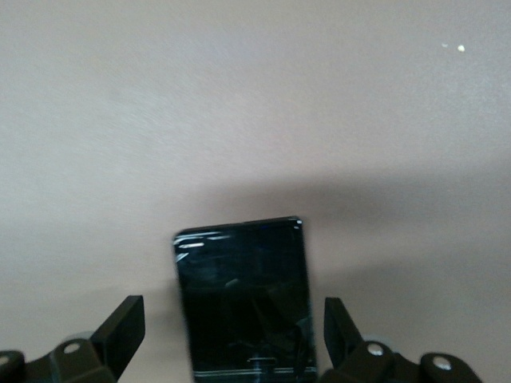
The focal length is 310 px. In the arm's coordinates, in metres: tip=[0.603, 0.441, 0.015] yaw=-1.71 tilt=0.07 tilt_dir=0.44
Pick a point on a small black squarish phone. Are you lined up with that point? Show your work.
Small black squarish phone: pixel (243, 281)
Going straight down, the gripper lands at: (238, 298)
Error right in the image: about 0.003 m
Error up in the image: about 0.010 m
Image right, in the arm's axes = (cos(yaw), sin(yaw)) = (cos(-1.71), sin(-1.71)) = (-0.139, -0.990)
Image up, in the arm's axes = (-sin(yaw), cos(yaw)) = (0.990, -0.139)
Move = error right * image right + error up * image up = 0.003 * (-0.139, -0.990) + 0.010 * (0.990, -0.139) = (0.009, -0.004) m
Target = tip + move = (0.603, 0.441) + (0.009, -0.004) = (0.612, 0.437) m
Distance to move = sqrt(0.009^2 + (-0.004)^2) = 0.010 m
Lined up (within 0.02 m)? 0.010 < 0.02, so yes
